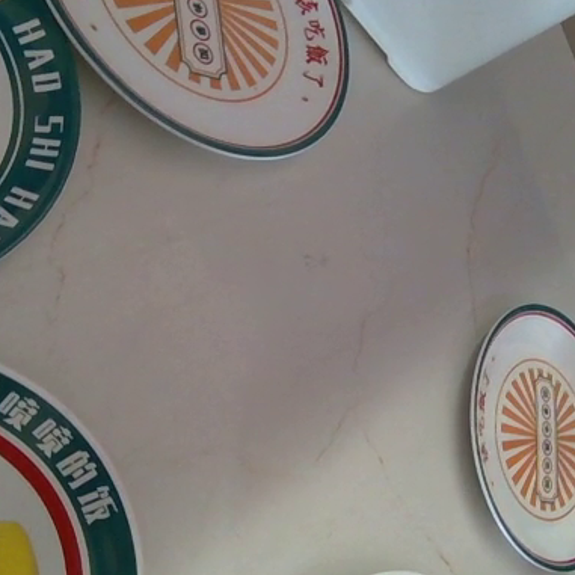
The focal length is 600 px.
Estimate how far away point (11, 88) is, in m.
0.23
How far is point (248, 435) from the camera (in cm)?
27.9
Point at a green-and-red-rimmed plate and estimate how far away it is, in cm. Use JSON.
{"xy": [548, 447], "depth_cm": 41.7}
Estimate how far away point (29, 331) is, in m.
0.23
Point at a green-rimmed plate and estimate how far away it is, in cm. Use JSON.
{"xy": [230, 55], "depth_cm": 31.2}
